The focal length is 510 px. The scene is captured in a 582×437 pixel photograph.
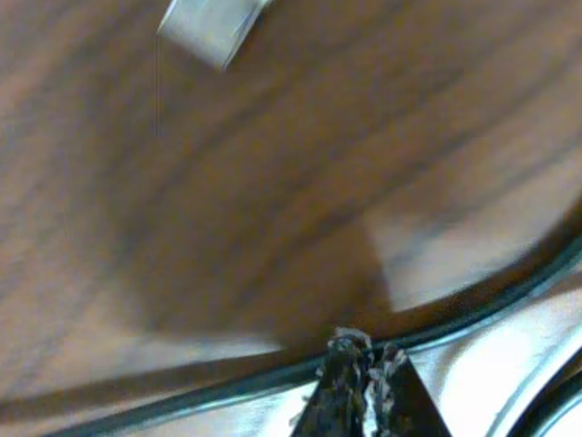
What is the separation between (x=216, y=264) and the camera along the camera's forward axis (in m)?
0.10

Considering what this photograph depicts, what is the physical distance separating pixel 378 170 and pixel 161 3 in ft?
0.15

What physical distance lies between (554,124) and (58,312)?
10.0cm

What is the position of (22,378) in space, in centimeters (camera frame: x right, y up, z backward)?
(-5.3, -3.2, -11.0)

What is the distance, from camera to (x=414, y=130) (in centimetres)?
8.7

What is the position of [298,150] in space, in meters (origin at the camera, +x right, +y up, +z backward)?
(0.002, 0.012, -0.090)

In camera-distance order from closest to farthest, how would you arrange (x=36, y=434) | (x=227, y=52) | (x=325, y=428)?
1. (x=325, y=428)
2. (x=227, y=52)
3. (x=36, y=434)

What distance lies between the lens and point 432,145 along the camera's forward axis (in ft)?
0.29

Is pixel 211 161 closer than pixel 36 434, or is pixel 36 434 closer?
pixel 211 161

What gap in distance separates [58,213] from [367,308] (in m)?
0.06

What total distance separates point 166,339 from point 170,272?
0.01 m

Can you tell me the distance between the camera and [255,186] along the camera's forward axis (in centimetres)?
9.3

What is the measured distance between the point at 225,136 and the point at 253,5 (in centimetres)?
2.2

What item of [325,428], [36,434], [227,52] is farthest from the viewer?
[36,434]

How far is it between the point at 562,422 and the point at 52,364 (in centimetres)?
10.5

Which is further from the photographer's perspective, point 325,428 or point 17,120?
point 17,120

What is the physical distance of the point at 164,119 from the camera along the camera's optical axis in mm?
92

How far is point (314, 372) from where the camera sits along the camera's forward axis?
0.10 meters

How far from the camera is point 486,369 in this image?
0.10 m

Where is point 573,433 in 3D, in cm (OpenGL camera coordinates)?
(6.0, -4.5, -10.0)

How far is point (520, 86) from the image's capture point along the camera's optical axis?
83 millimetres

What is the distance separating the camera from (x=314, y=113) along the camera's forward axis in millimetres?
88

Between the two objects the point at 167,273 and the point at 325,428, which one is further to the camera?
the point at 167,273
